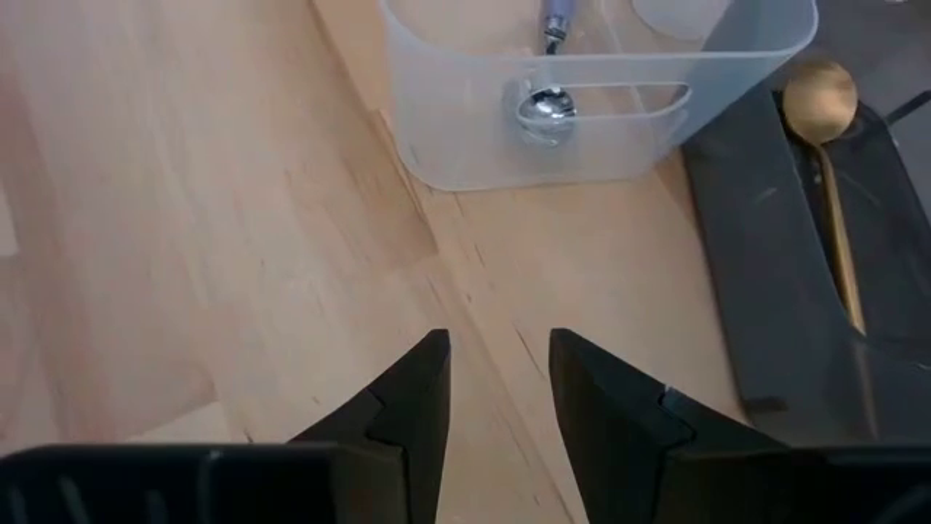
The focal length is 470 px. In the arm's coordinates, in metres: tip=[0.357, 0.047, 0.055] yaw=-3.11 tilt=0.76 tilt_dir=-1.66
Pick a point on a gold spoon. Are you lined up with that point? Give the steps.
Gold spoon: pixel (819, 96)
Going straight down, the gripper lands at: (469, 386)
Gap right in the image ≈ 0.167 m
Gap up in the image ≈ 0.137 m
Image right, in the arm's axes = (cos(yaw), sin(yaw)) = (cos(-3.11), sin(-3.11)) = (-1.000, -0.032)
Image up, in the arm's axes = (-sin(yaw), cos(yaw)) = (0.032, -1.000)
Move = gap right × image right + gap up × image up = 0.167 × (-1.000, -0.032) + 0.137 × (0.032, -1.000) = (-0.163, -0.142) m
Target = tip + move = (0.357, 0.047) + (-0.163, -0.142) = (0.194, -0.095) m
Length of the move = √((-0.163)² + (-0.142)²) = 0.216 m
Lined up (within 0.02 m)? 0.216 ≥ 0.02, so no
